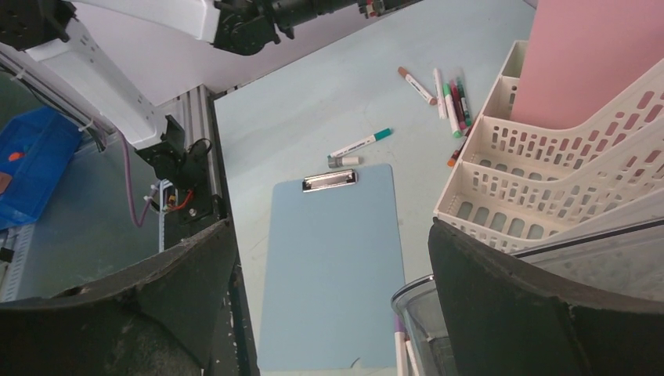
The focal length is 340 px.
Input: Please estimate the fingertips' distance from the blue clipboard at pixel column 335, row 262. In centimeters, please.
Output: About 38.1 cm
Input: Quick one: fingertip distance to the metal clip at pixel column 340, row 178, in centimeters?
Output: About 44.1 cm
